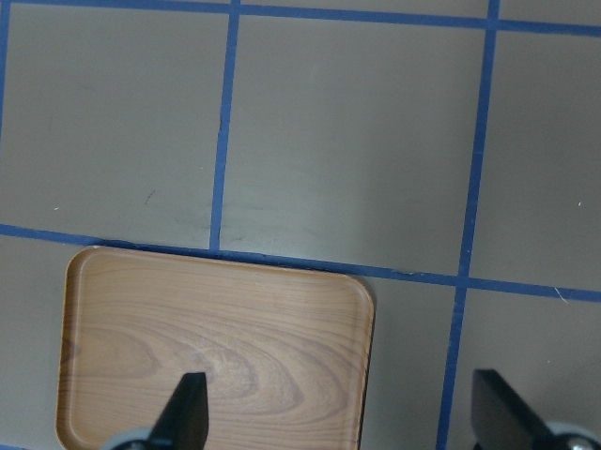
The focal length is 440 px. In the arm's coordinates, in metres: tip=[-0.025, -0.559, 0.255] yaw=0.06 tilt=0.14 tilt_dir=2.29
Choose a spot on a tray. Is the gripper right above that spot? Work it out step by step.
Tray: pixel (278, 337)
Spot straight below the gripper: (341, 284)
Error right in the image ~ -0.063 m
Error up in the image ~ -0.053 m
Image right, in the arm's axes = (cos(yaw), sin(yaw)) = (cos(0.06), sin(0.06)) = (0.998, 0.060)
Image up, in the arm's axes = (-sin(yaw), cos(yaw)) = (-0.060, 0.998)
Move = error right * image right + error up * image up = -0.063 * (0.998, 0.060) + (-0.053) * (-0.060, 0.998) = (-0.060, -0.057) m
New position = tip + move = (-0.025, -0.559) + (-0.060, -0.057) = (-0.085, -0.616) m
Length of the move = sqrt((-0.060)**2 + (-0.057)**2) = 0.083 m
Lined up (within 0.02 m)? 0.083 >= 0.02, so no
